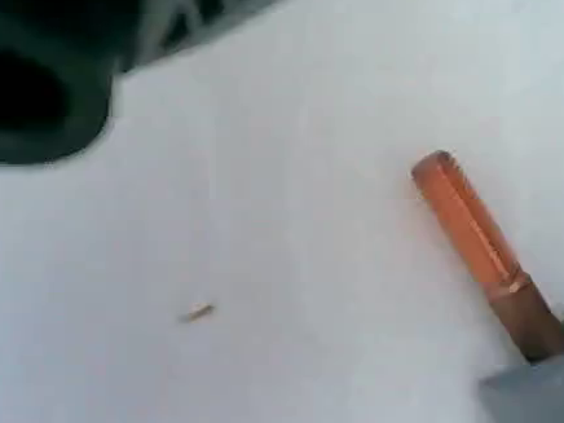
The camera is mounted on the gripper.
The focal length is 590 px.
The distance from the camera to the spot at pixel (217, 364) is 25 centimeters.
The spot at pixel (484, 87) lies at roughly 22 centimeters from the camera.
The range from the camera to the spot at pixel (118, 342) is 27 centimeters.
The distance between the camera and the spot at pixel (171, 348) comes out to 26 centimeters.
Looking at the spot at pixel (126, 343) and the spot at pixel (418, 360), what sits nearer the lens is the spot at pixel (418, 360).
The vector from the spot at pixel (484, 87) to the spot at pixel (171, 348) has a length of 17 centimeters.
Measured from the camera, the spot at pixel (126, 365) is 26 centimeters away.
